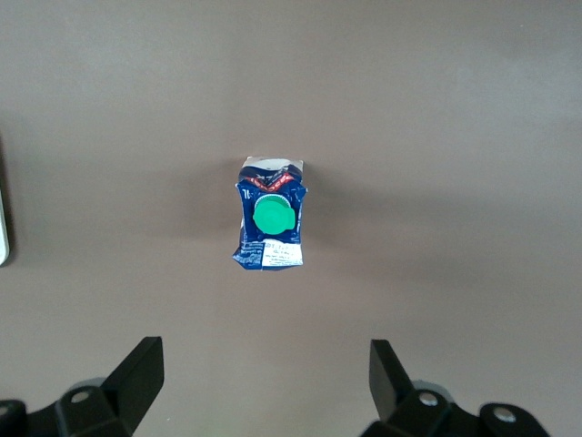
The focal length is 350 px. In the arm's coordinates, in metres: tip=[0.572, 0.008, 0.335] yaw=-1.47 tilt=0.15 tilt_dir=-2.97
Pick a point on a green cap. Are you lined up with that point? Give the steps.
Green cap: pixel (274, 216)
Going straight down, the gripper lands at: (277, 246)
Error right in the picture ≈ -0.002 m
Error up in the picture ≈ 0.027 m
Picture right, in the arm's axes = (cos(yaw), sin(yaw)) = (cos(-1.47), sin(-1.47)) = (0.101, -0.995)
Picture up, in the arm's axes = (-sin(yaw), cos(yaw)) = (0.995, 0.101)
Move = error right · picture right + error up · picture up = -0.002 · (0.101, -0.995) + 0.027 · (0.995, 0.101) = (0.027, 0.005) m
New position = tip + move = (0.572, 0.008) + (0.027, 0.005) = (0.599, 0.013) m
Length of the move = √(0.027² + 0.005²) = 0.027 m
Lined up (within 0.02 m)? 0.027 ≥ 0.02, so no
